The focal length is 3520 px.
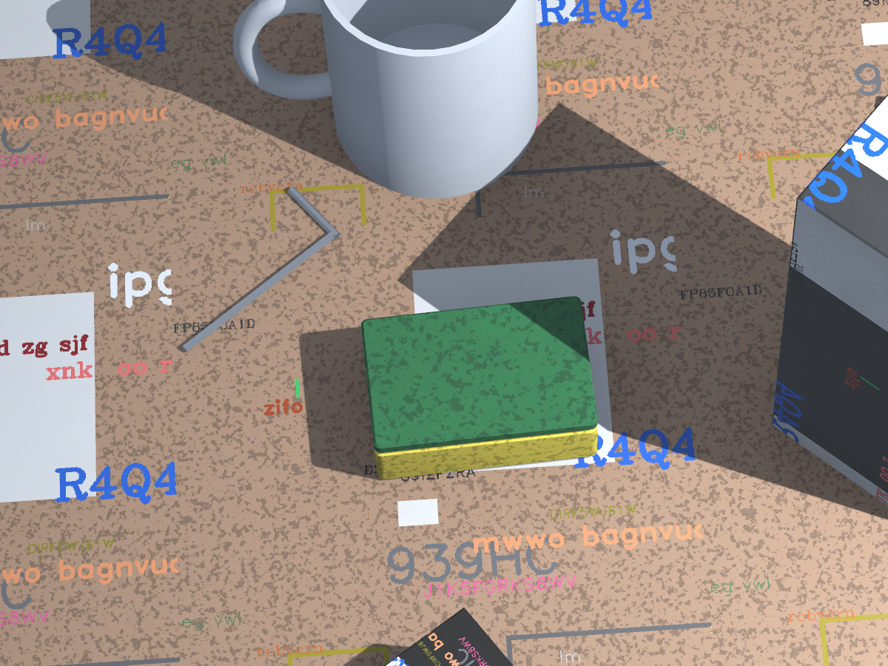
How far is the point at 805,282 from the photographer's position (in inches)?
50.04

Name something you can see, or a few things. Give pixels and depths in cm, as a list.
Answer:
- sponge [479, 387]: 136.6 cm

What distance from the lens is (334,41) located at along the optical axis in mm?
1372

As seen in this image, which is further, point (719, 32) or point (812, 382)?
point (719, 32)

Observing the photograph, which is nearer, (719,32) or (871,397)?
(871,397)

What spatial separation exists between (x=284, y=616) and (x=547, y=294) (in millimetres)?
173

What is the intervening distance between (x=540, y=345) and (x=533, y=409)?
28 mm

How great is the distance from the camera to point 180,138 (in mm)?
1458

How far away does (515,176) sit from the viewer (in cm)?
144.4

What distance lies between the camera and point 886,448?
1331mm

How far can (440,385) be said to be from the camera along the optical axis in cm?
136.7

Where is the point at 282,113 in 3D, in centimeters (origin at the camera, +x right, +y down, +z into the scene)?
(-6.7, -9.1, 146.2)

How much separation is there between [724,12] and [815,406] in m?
0.209

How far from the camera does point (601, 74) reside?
146.5 cm

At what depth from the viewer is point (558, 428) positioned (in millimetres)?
1358

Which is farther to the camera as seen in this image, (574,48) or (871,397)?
(574,48)

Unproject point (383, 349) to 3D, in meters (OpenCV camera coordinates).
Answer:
(-0.024, 0.007, 1.375)

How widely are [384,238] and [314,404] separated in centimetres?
7.9
